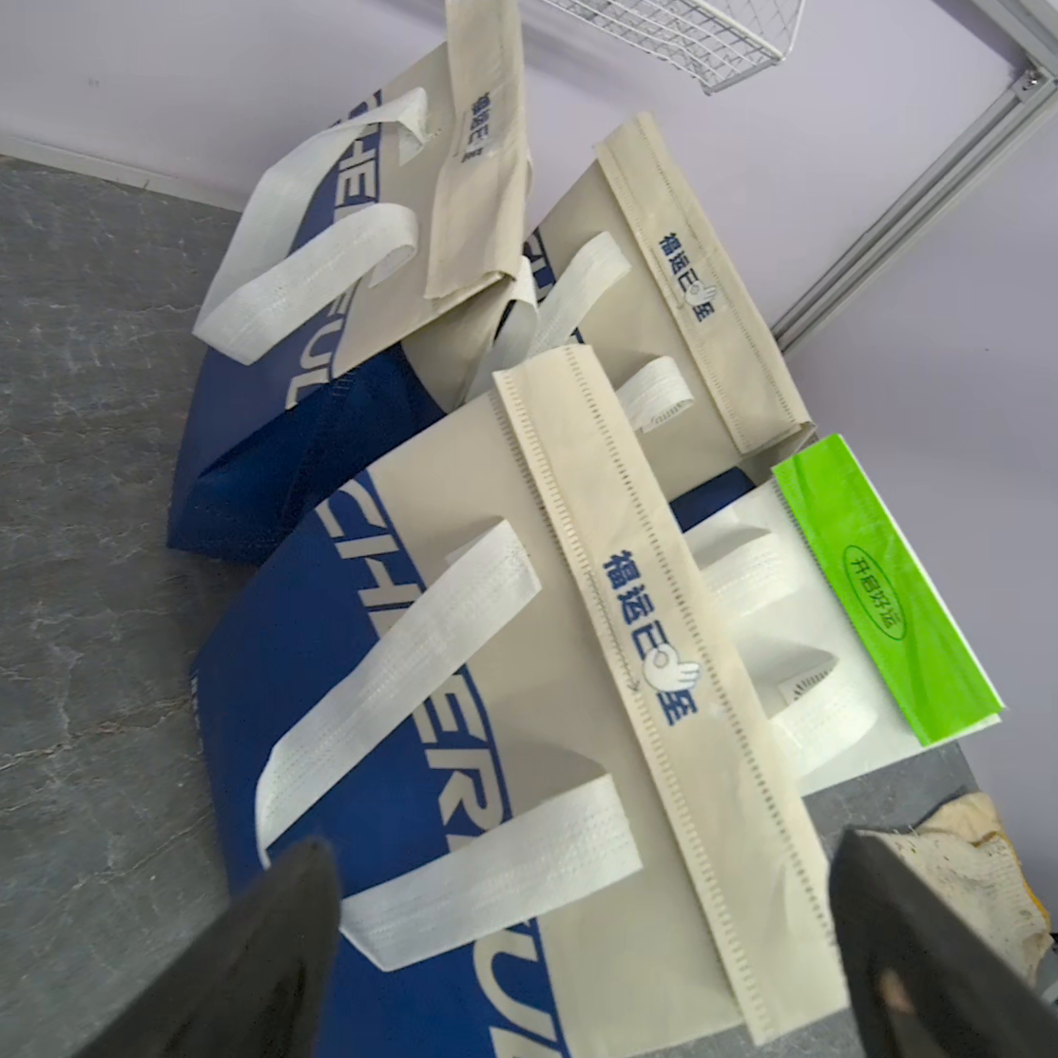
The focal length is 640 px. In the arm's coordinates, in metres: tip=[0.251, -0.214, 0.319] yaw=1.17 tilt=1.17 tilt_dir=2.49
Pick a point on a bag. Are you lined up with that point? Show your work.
Bag: at (560, 817)
Spot straight below the gripper: (246, 972)
Offset right in the picture ≈ 0.045 m
Offset up in the picture ≈ 0.029 m
Picture right, in the arm's axes = (cos(yaw), sin(yaw)) = (cos(1.17), sin(1.17)) = (0.390, 0.921)
Picture up, in the arm's axes = (-sin(yaw), cos(yaw)) = (-0.921, 0.390)
Move = offset right · picture right + offset up · picture up = 0.045 · (0.390, 0.921) + 0.029 · (-0.921, 0.390) = (-0.009, 0.053) m
New position = tip + move = (0.251, -0.214) + (-0.009, 0.053) = (0.242, -0.161) m
Distance to move = √((-0.009)² + 0.053²) = 0.054 m
Lined up (within 0.02 m)? 0.054 ≥ 0.02, so no
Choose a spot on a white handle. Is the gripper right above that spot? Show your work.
White handle: at (269, 290)
Spot straight below the gripper: (246, 972)
Offset right in the picture ≈ -0.079 m, after correcting for the viewing angle (in raw pixels, the point is right of the landing spot)
Offset up in the picture ≈ 0.217 m
Picture right, in the arm's axes = (cos(yaw), sin(yaw)) = (cos(1.17), sin(1.17)) = (0.390, 0.921)
Picture up, in the arm's axes = (-sin(yaw), cos(yaw)) = (-0.921, 0.390)
Move = offset right · picture right + offset up · picture up = -0.079 · (0.390, 0.921) + 0.217 · (-0.921, 0.390) = (-0.231, 0.012) m
New position = tip + move = (0.251, -0.214) + (-0.231, 0.012) = (0.020, -0.202) m
Distance to move = √((-0.231)² + 0.012²) = 0.231 m
Lined up (within 0.02 m)? 0.231 ≥ 0.02, so no
